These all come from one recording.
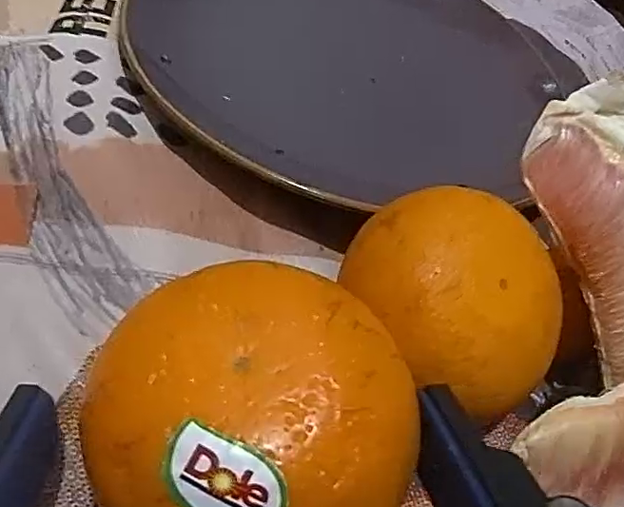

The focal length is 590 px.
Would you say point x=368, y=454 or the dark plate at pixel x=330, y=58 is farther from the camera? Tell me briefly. I'd go with the dark plate at pixel x=330, y=58.
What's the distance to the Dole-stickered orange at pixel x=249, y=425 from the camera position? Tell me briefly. The depth is 85 millimetres.
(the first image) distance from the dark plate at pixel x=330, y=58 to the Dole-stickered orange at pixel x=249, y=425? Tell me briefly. ~185 millimetres
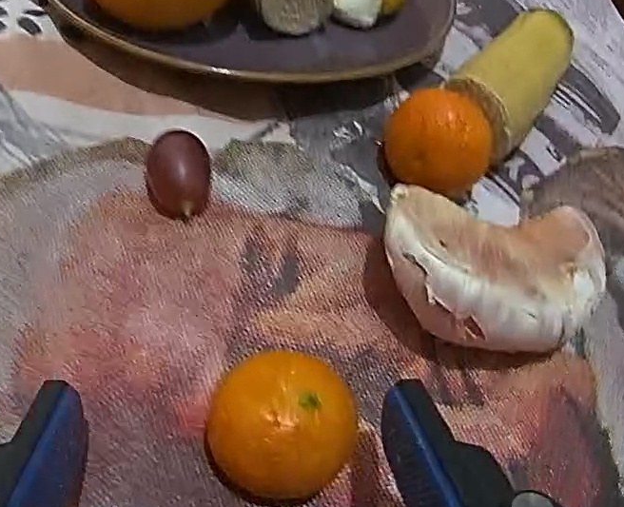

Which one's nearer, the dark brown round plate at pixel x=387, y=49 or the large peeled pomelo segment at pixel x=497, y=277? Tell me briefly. The closer one is the large peeled pomelo segment.
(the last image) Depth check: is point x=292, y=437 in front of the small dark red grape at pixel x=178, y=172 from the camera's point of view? Yes.
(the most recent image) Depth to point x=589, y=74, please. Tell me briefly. I'd say 292 millimetres.
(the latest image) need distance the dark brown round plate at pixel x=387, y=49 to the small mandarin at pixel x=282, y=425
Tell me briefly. About 165 millimetres apart.
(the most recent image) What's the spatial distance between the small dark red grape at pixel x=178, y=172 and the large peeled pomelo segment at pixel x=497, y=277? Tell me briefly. My estimate is 94 millimetres.
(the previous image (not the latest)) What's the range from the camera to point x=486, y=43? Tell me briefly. 268 millimetres or so.
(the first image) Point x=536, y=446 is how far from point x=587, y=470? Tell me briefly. The distance is about 19 millimetres.
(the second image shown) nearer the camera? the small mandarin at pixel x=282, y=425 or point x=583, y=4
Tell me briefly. That's the small mandarin at pixel x=282, y=425.
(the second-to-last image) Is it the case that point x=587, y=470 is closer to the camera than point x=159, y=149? Yes.
